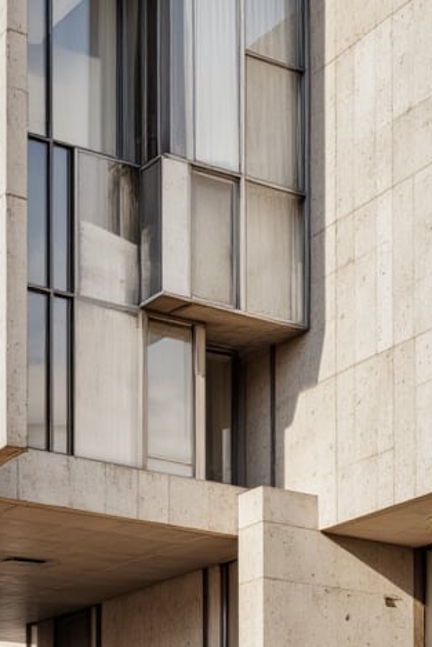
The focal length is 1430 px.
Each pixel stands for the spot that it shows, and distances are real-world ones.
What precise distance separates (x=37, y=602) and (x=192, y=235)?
10104 millimetres

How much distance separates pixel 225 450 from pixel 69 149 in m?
6.65

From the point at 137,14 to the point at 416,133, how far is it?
18.4 feet

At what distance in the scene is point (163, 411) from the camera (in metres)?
24.9

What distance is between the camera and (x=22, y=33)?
21224 mm

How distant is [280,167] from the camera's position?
87.3 ft

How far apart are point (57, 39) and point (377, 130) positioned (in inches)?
225

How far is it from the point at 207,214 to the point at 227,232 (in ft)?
1.70

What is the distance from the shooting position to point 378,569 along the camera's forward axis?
2567cm

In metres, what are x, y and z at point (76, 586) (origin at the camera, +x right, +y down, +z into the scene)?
(-2.84, 5.39, 28.94)

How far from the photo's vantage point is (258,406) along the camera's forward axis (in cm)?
2713

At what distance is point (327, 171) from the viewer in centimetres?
2629

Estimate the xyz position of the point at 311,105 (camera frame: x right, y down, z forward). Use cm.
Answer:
(173, -399, 2703)

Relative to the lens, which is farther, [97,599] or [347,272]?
[97,599]

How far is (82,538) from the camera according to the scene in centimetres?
2455

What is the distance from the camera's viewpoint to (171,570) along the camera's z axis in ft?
90.4

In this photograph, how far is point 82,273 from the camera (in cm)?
2409

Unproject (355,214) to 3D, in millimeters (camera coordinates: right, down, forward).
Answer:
(2394, -1868, 25358)

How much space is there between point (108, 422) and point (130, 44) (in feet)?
22.9

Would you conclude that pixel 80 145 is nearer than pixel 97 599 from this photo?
Yes

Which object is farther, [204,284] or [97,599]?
[97,599]
